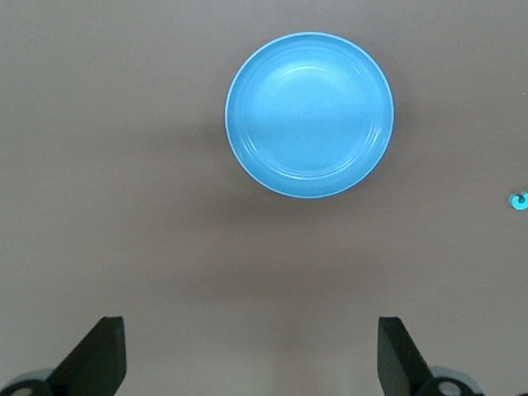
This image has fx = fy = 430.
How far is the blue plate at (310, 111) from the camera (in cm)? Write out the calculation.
Actual size ≈ 19.5 cm
Edge pixels: (249, 174), (368, 55)
Apparent size = √((368 - 249)² + (174 - 55)²) = 168 px
Distance = focal length × actual size / apparent size = 430 × 19.5 / 168 = 49.9 cm
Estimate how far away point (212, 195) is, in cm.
55.4
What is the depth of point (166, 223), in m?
0.565
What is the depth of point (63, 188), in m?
0.552
